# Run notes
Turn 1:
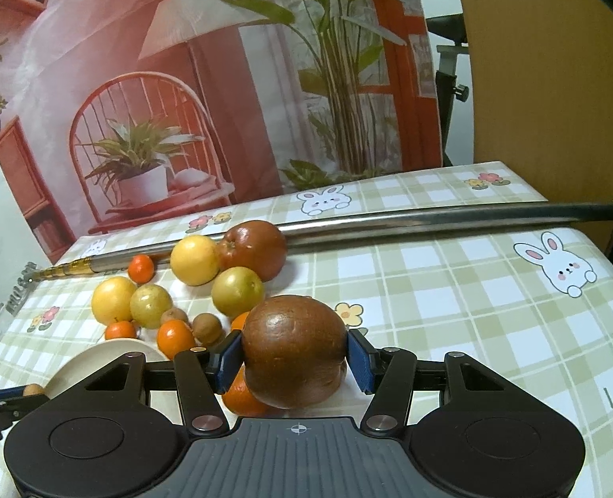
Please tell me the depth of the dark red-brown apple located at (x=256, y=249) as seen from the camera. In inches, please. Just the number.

11.0

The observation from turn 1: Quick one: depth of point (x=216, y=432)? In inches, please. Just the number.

2.1

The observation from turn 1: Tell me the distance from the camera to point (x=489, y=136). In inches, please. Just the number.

18.1

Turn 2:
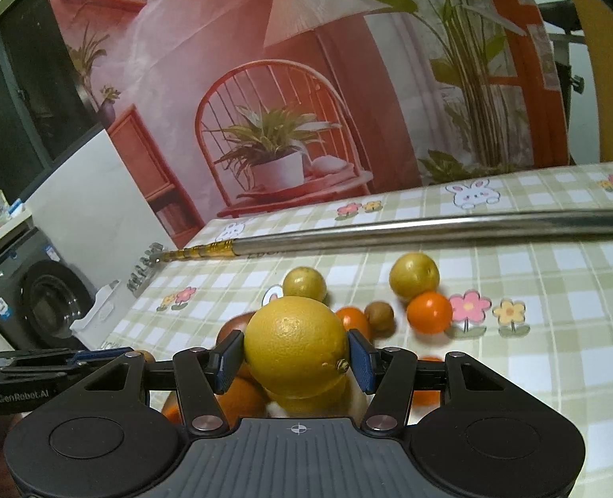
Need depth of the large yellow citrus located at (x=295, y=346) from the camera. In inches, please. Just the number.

4.7

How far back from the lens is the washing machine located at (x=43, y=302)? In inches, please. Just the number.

42.8

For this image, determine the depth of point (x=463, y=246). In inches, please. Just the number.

12.5

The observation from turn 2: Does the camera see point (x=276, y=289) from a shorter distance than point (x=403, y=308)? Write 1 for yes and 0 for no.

0

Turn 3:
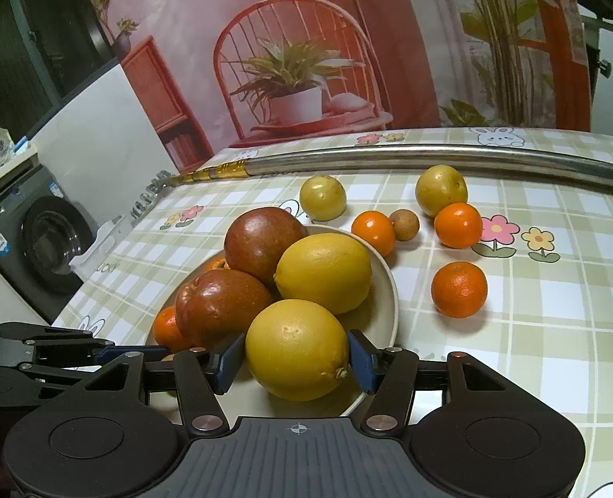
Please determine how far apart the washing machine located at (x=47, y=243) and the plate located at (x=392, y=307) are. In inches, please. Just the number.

66.8

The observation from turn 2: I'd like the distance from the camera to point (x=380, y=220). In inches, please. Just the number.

17.3

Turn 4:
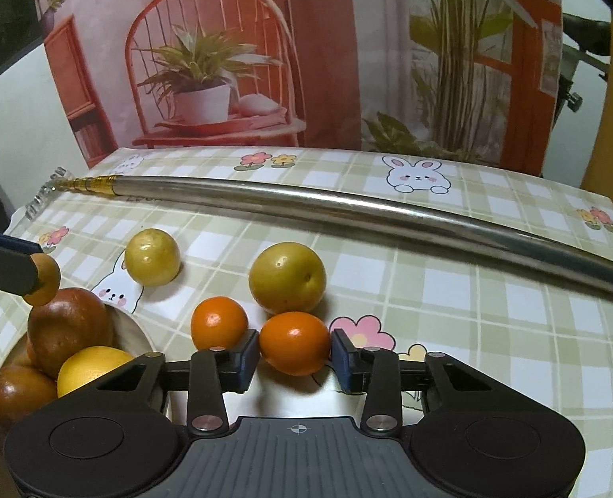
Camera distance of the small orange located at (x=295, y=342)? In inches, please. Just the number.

5.1

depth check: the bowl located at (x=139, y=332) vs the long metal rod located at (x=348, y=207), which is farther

long metal rod

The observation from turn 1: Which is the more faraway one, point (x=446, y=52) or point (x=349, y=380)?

point (x=446, y=52)

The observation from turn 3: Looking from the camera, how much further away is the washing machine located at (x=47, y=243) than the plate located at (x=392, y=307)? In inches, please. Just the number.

37.1

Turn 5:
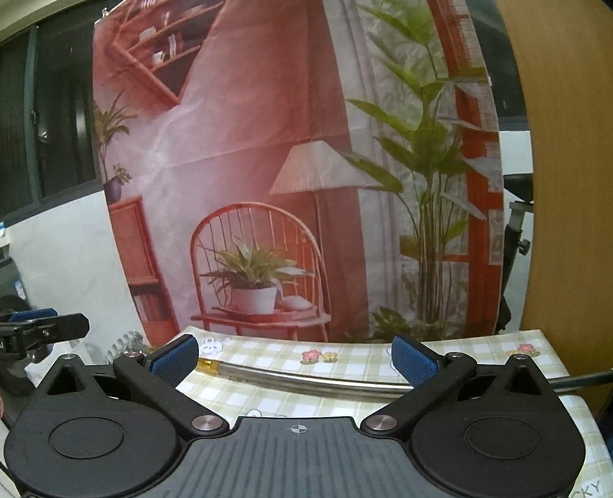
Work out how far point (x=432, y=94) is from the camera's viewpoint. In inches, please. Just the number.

25.3

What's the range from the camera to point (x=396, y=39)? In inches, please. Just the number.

23.9

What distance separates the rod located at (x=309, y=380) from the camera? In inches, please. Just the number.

20.7

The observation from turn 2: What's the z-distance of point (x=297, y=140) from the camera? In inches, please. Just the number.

28.2

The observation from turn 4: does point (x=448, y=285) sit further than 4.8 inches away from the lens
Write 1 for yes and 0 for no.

1

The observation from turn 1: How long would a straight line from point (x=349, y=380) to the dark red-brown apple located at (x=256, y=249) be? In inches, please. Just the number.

5.8

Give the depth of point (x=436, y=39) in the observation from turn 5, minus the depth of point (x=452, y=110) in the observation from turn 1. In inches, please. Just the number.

-9.4

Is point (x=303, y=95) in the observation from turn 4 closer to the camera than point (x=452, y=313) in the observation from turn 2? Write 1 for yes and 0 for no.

0

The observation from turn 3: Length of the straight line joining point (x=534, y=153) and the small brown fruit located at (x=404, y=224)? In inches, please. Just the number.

7.6

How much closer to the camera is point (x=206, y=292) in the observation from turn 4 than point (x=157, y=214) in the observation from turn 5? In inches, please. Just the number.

27.2

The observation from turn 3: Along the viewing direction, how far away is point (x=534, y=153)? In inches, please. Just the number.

9.7

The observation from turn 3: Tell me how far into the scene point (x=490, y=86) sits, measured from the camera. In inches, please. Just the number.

19.8

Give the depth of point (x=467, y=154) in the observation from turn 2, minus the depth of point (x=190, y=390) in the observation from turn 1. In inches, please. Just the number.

21.2

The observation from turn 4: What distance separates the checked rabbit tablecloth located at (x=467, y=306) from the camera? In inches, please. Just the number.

7.5

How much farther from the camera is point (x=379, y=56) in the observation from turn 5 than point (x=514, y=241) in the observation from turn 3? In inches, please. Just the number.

16.5

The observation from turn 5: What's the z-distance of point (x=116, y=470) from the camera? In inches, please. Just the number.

1.3

